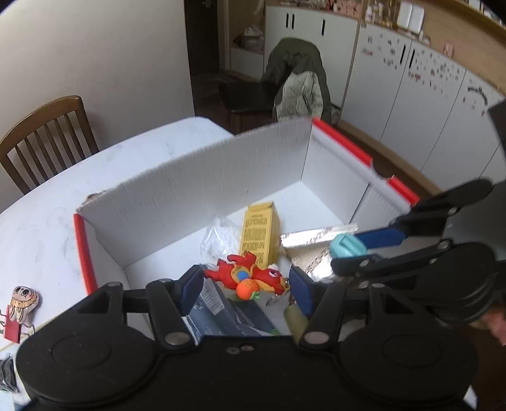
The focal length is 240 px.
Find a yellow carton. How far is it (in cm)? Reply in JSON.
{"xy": [261, 231], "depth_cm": 23.6}
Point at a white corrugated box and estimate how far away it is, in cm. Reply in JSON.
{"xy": [206, 183], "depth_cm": 24.4}
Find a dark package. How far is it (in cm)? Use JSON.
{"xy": [221, 310], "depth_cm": 16.9}
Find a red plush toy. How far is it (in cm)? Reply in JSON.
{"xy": [253, 275], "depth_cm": 15.5}
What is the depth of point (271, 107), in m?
1.143
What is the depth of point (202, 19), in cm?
196.5
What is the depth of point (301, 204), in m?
0.314
